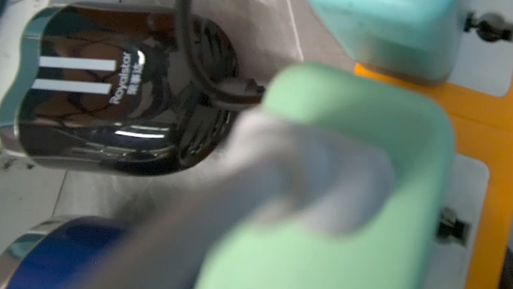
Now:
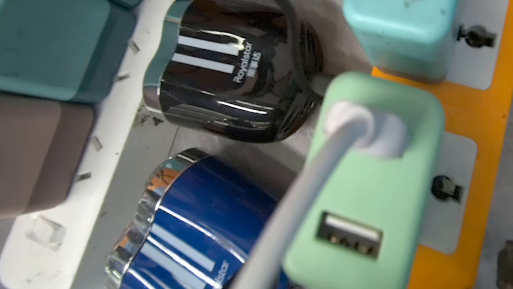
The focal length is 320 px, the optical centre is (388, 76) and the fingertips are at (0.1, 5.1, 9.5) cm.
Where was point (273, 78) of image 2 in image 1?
[171, 94]
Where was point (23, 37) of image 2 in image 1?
out of view
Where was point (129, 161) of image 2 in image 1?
out of view
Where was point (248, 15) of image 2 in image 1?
[128, 20]
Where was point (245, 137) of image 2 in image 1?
[143, 170]
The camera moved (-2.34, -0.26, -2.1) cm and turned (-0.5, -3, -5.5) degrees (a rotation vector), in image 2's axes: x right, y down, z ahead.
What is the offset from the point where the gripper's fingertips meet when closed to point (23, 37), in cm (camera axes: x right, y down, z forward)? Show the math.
In image 1: out of view, so can't triangulate
Depth ≈ 11.1 cm
Right of the camera ≈ -12.7 cm
Down from the camera ≈ -1.2 cm
From the fingertips = (right, down, depth) - fingertips = (-12.7, -1.2, 11.1) - (0.1, 5.1, 9.5) = (-12.8, -6.3, 1.6) cm
Would the fingertips close on that exact spot? no
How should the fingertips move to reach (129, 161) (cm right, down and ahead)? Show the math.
In image 1: out of view, so can't triangulate
Depth ≈ 14.1 cm
Right of the camera ≈ -11.4 cm
Down from the camera ≈ 3.5 cm
From the fingertips = (right, down, depth) - fingertips = (-11.4, 3.5, 14.1) - (0.1, 5.1, 9.5) = (-11.5, -1.6, 4.6) cm
Would the fingertips close on that exact spot? no
